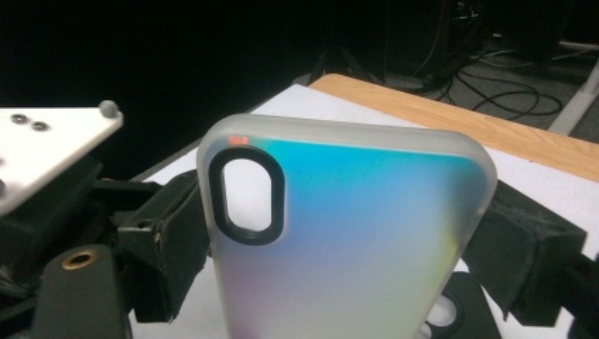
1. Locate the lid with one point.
No lid in view, so I can't say.
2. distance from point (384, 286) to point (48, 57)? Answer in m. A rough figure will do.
1.03 m
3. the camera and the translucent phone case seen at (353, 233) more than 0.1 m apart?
no
